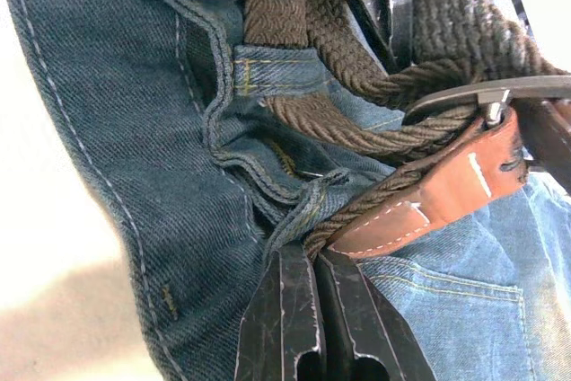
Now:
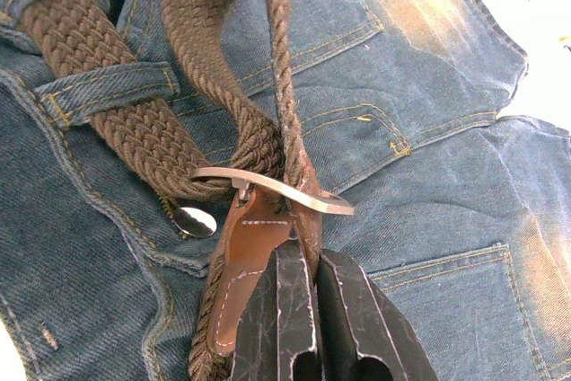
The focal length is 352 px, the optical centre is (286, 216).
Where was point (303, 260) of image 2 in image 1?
on the gripper
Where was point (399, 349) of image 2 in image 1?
on the gripper
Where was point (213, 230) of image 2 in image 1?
hidden
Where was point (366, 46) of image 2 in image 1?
hidden
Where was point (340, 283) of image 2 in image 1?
on the gripper
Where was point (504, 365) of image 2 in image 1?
out of view
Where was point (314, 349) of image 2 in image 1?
on the gripper
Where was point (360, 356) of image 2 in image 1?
on the gripper
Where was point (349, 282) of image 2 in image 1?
on the gripper
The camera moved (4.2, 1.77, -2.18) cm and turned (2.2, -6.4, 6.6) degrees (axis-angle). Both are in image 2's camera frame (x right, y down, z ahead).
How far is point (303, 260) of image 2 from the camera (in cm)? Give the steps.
In image 1: it moves with the camera, so can't triangulate
Depth ≈ 8.0 cm
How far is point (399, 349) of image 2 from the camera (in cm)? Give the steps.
In image 1: it moves with the camera, so can't triangulate
Depth ≈ 6.2 cm
